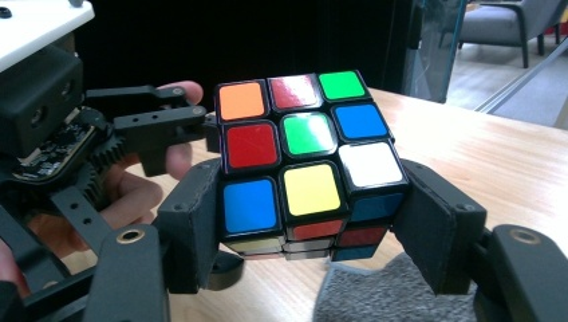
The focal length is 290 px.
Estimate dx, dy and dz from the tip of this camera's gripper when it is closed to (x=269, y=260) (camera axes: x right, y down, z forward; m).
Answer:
(-0.020, 0.076, 0.127)

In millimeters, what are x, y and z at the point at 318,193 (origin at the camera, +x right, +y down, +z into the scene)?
(10, 10, 86)

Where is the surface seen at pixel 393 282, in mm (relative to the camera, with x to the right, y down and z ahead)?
(69, 77, 183)

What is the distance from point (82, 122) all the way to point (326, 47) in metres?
1.39

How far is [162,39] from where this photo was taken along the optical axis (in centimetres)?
85.3

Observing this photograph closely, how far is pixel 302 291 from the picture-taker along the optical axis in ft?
0.70

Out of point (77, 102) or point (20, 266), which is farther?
point (77, 102)

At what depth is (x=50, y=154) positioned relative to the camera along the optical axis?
133 mm

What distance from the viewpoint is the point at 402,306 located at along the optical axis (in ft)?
0.52

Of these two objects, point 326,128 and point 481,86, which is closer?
point 326,128

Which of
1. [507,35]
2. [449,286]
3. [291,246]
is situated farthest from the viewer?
[507,35]

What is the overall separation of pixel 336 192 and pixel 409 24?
1.39 metres

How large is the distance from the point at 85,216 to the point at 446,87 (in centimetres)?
201.3

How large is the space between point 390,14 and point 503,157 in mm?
1099

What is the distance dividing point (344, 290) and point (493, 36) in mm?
3129

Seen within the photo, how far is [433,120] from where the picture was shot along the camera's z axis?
0.43 metres

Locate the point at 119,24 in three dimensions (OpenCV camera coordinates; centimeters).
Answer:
(-42.8, -35.6, 75.7)

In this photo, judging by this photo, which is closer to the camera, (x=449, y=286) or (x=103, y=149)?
(x=449, y=286)

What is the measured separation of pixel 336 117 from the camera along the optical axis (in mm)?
101

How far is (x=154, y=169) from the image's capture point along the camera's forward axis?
0.17 metres

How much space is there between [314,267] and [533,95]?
7.198 feet

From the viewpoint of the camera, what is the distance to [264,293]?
0.21m

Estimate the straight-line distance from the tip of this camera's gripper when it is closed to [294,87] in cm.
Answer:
3.5

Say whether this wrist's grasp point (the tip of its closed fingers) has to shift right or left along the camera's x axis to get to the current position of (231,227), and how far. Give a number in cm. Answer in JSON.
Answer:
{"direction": "left", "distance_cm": 2.4}

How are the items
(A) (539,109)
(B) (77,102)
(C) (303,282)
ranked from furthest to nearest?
1. (A) (539,109)
2. (C) (303,282)
3. (B) (77,102)

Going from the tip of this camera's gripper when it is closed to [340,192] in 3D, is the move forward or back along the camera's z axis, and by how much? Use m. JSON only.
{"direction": "back", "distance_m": 0.026}

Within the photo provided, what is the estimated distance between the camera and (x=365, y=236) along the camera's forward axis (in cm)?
10.2
